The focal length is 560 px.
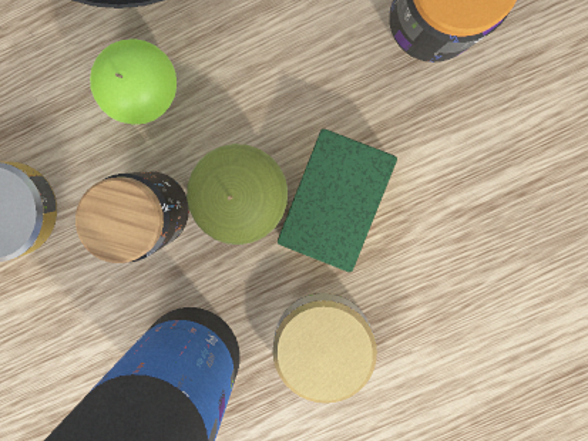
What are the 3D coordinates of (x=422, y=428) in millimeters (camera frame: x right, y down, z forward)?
(110, 180, 505)

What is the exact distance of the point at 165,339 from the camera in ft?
1.347

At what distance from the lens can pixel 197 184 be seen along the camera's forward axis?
421 millimetres

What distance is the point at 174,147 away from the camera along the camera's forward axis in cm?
48.3

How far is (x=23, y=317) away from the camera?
504 mm

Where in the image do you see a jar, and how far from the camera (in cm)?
(131, 215), 39.5 cm

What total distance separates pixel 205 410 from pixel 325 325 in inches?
5.36

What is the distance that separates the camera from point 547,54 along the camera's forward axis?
1.532 ft

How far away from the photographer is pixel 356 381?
466 mm

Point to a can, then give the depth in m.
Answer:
(325, 347), 0.463 m

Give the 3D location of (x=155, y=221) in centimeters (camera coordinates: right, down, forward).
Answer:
(-9.9, 0.0, 39.5)

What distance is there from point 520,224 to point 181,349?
29.7 centimetres

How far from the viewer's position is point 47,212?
0.469 meters

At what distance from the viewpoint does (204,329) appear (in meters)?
0.452
